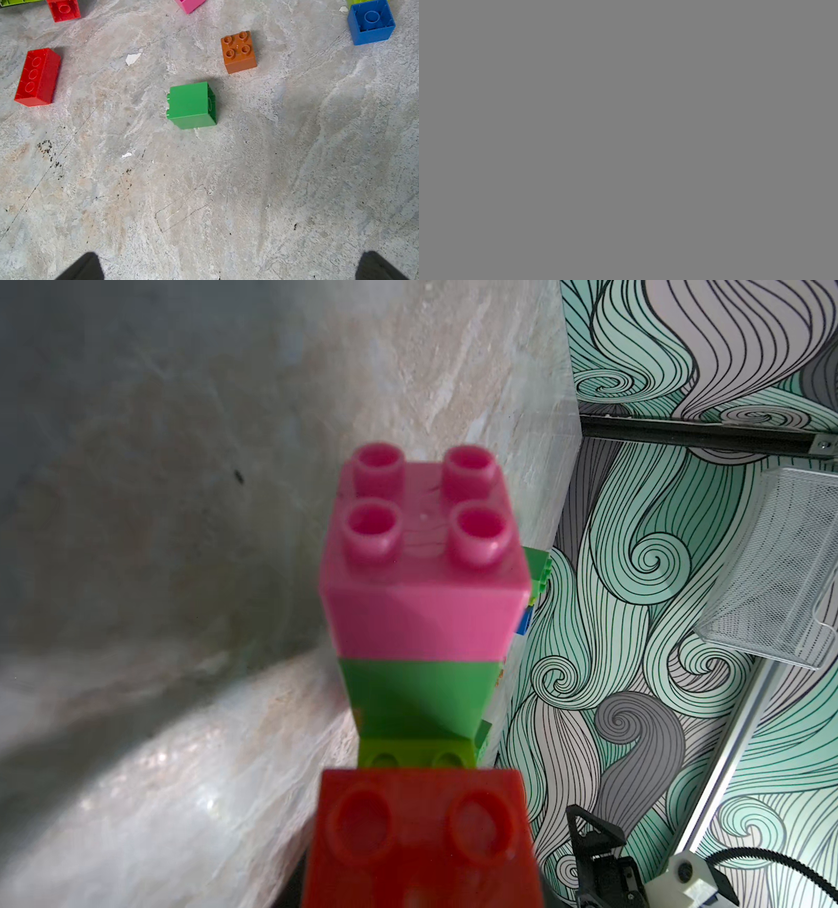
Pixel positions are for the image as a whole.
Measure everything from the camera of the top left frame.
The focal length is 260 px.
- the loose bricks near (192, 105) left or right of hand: left
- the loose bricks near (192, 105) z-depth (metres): 0.250
